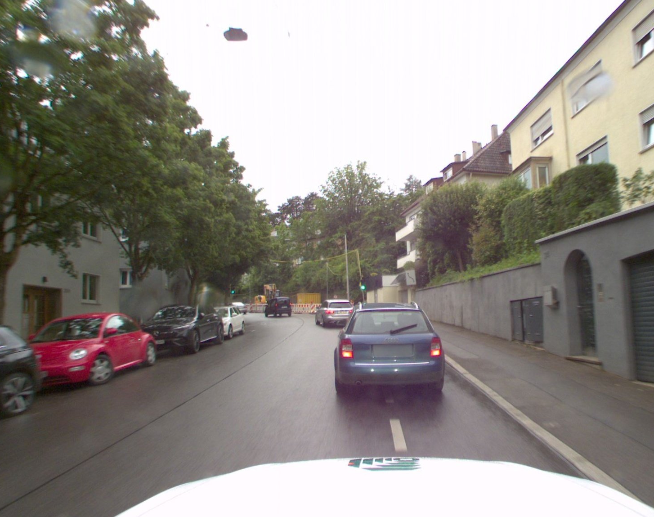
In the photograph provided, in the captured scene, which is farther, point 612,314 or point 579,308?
point 579,308

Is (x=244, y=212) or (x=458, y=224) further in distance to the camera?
(x=244, y=212)

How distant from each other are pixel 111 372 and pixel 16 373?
259cm

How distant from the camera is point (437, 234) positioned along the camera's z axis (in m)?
21.5

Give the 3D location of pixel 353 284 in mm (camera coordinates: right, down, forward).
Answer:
(3212, 2925, 48140)

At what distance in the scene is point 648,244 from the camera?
603 centimetres

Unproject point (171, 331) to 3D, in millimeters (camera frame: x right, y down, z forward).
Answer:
(-4608, 2219, 13760)

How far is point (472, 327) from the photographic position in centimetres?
1566

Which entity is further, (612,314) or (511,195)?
(511,195)

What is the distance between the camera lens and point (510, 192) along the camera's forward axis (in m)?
17.2

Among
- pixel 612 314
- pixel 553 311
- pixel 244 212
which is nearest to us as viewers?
pixel 612 314

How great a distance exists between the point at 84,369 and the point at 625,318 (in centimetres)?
994

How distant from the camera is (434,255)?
83.6 feet

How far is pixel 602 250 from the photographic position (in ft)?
23.9

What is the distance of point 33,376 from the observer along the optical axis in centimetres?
731

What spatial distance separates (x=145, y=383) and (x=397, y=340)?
217 inches

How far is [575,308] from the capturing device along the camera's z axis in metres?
8.56

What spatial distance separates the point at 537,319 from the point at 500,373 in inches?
134

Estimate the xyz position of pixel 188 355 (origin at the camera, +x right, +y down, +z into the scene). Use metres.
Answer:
(-4.04, 2.90, 13.42)

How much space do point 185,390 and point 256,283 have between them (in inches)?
2629

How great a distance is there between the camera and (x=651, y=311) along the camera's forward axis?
6.20 meters

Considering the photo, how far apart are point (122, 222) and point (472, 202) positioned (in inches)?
573

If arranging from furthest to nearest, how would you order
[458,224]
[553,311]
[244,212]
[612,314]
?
[244,212] > [458,224] > [553,311] > [612,314]
